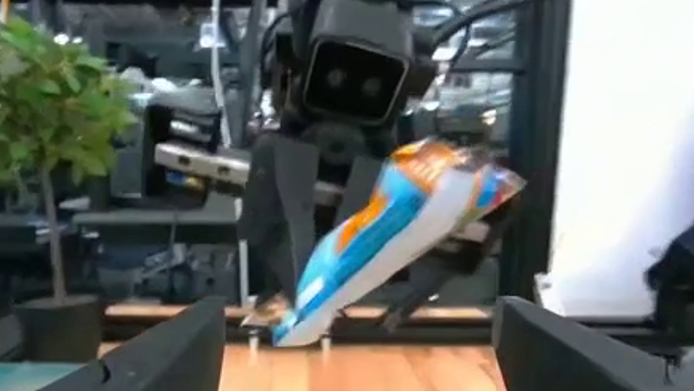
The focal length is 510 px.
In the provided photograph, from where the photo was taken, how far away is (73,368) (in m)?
0.503

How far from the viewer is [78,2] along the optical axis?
3.483m

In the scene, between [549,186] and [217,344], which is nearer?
[217,344]

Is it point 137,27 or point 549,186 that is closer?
point 549,186

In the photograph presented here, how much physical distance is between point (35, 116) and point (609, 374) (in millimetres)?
615

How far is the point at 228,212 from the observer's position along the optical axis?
110.5 centimetres

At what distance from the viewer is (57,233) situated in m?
0.633

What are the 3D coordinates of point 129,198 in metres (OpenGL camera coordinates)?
(-0.512, -0.007, -1.159)

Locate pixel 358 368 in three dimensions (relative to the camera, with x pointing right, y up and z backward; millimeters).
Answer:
(15, -234, -683)

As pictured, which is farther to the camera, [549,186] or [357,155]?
[549,186]

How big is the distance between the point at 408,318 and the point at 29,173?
0.581m

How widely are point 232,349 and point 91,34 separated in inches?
29.65

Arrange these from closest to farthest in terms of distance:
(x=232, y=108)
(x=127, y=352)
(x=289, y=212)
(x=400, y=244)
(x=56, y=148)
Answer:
(x=127, y=352), (x=400, y=244), (x=289, y=212), (x=56, y=148), (x=232, y=108)

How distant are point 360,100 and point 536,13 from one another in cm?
61.9

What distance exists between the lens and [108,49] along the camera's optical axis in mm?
1090

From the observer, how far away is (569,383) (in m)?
0.080

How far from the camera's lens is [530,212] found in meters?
0.777

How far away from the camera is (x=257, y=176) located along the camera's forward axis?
0.244m

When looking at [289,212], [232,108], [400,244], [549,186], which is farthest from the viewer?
[232,108]

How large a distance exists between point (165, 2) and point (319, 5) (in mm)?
3680

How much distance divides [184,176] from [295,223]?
0.266 ft

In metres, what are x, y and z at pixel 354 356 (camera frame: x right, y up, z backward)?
(0.009, -0.230, -0.720)

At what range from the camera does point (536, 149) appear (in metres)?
0.765
